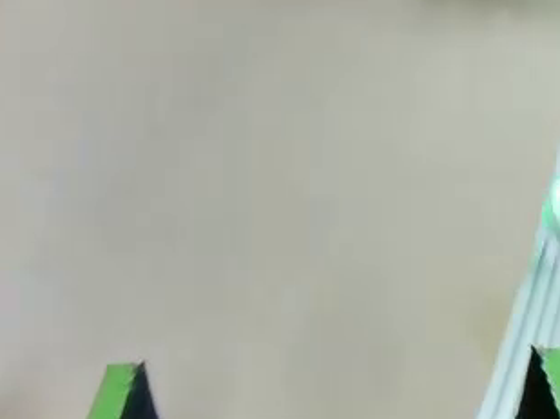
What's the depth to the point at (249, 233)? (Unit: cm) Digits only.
28
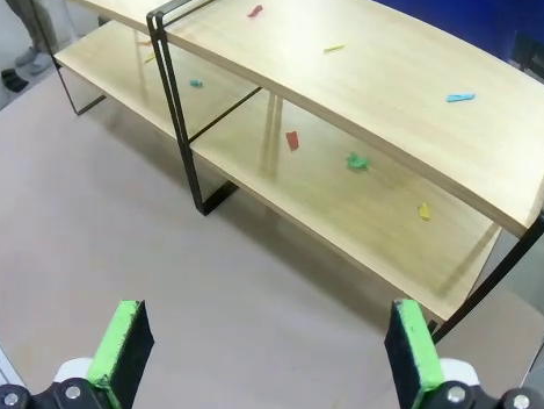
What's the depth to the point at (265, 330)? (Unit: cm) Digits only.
57
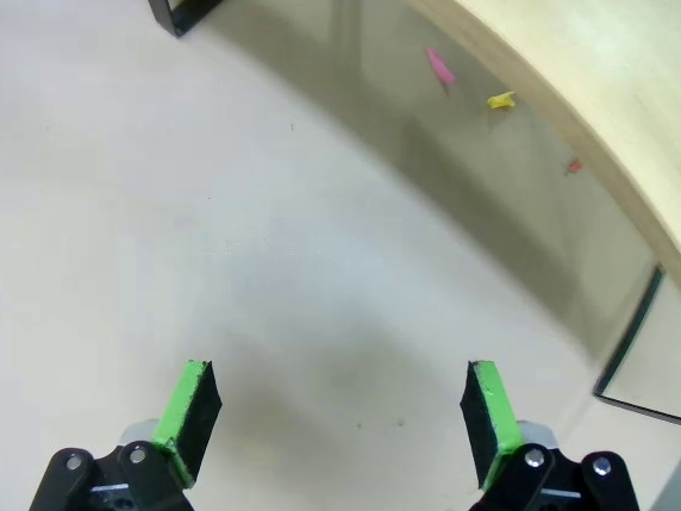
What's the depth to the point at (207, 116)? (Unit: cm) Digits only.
25
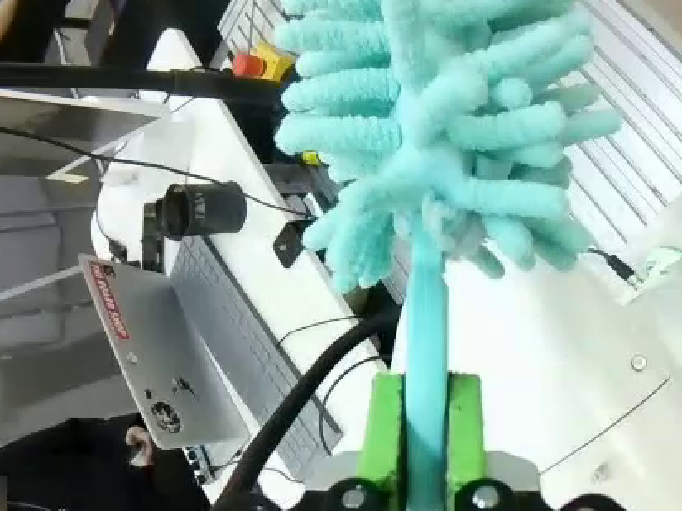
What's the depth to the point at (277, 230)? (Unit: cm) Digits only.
86
